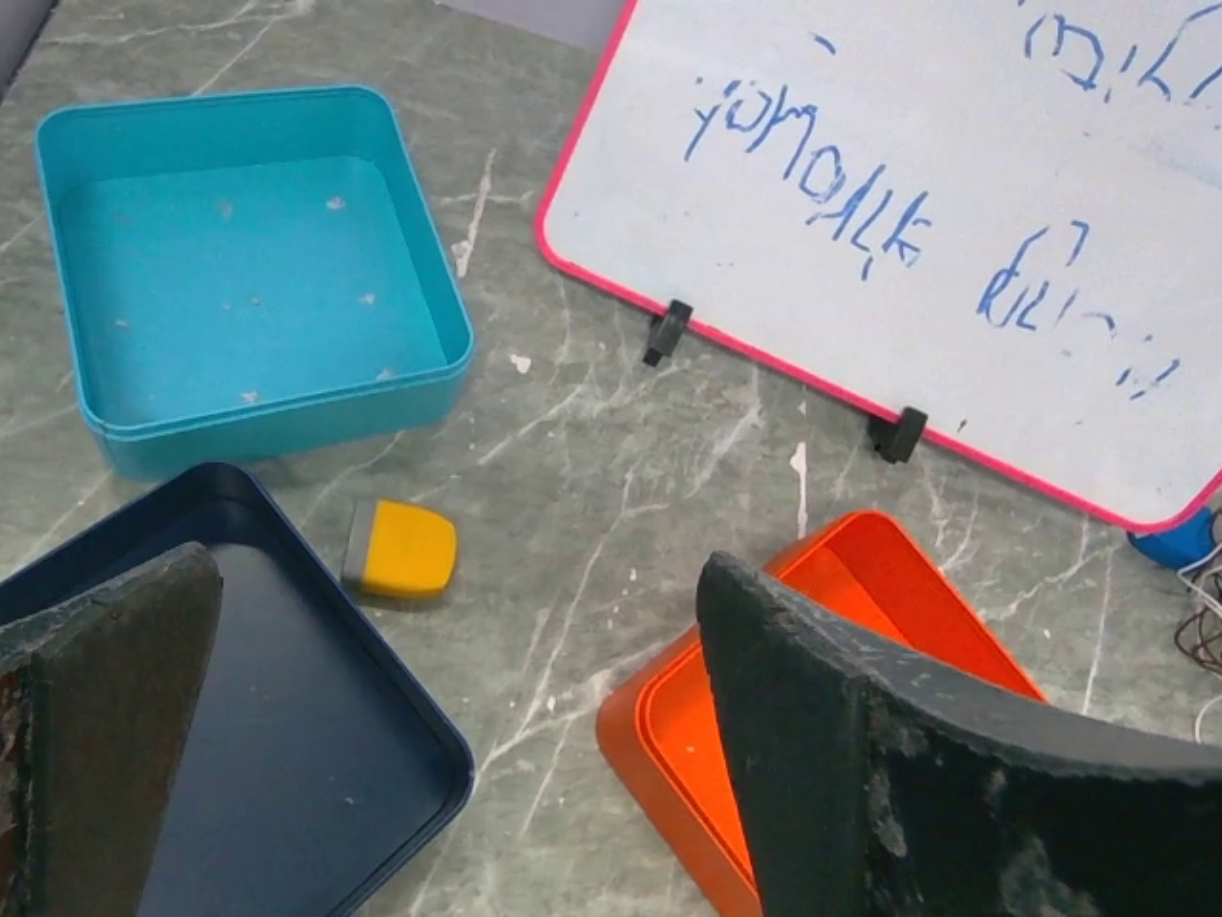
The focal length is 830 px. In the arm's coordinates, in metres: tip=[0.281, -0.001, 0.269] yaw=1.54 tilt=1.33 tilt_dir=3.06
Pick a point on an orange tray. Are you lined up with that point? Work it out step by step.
Orange tray: pixel (858, 564)
Spot straight below the gripper: (345, 731)
Gap right in the image: about 0.274 m
Gap up in the image: about 0.099 m
Image right, in the arm's axes = (cos(yaw), sin(yaw)) = (cos(1.54), sin(1.54)) = (0.031, 1.000)
Image up, in the arm's axes = (-sin(yaw), cos(yaw)) = (-1.000, 0.031)
Move = gap right * image right + gap up * image up = 0.274 * (0.031, 1.000) + 0.099 * (-1.000, 0.031) = (-0.091, 0.277) m
Goal = tip + move = (0.281, -0.001) + (-0.091, 0.277) = (0.190, 0.276) m
Distance to move = sqrt((-0.091)^2 + 0.277^2) = 0.292 m
Lined up (within 0.02 m)? 0.292 >= 0.02, so no
